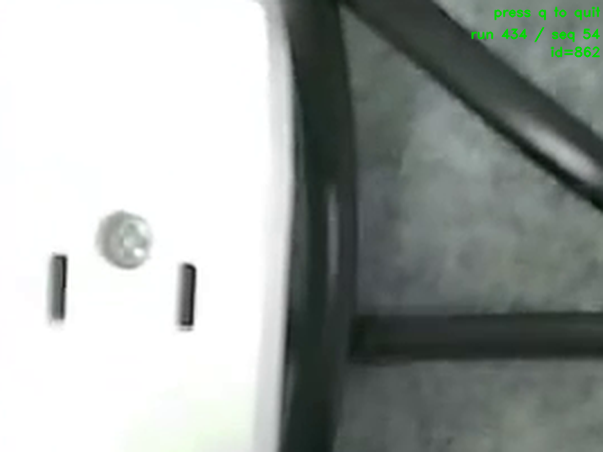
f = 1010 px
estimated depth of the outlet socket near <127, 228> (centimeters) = 9.7
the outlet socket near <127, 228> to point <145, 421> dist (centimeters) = 1.9
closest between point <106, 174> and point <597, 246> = point <106, 174>
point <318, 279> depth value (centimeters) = 10.5
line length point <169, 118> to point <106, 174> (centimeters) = 0.8
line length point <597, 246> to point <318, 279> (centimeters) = 3.6
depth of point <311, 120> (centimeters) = 10.0
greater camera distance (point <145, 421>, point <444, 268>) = point <444, 268>
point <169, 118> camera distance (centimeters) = 9.4
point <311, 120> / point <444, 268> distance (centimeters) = 2.9
